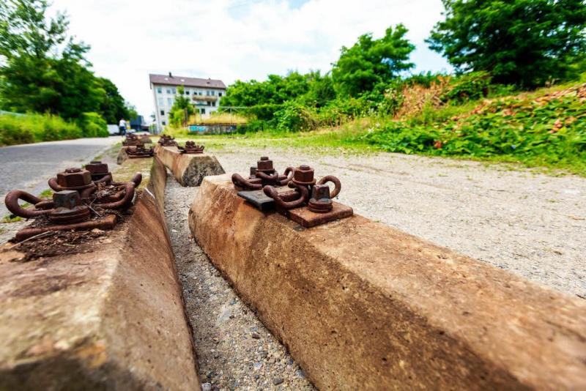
| proximity winner the concrete block near column 188, row 165 vs the rusty bracket near column 297, row 196 | The rusty bracket |
